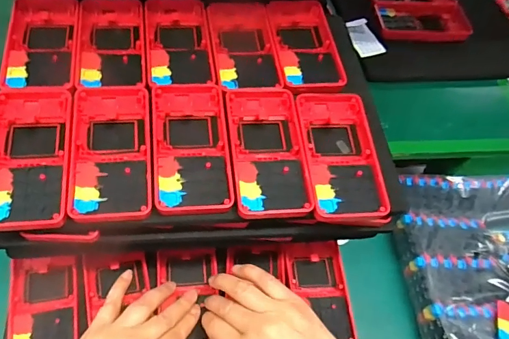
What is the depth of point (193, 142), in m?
0.329
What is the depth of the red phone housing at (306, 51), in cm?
40.3
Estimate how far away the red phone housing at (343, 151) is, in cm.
34.9
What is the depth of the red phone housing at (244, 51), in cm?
40.3
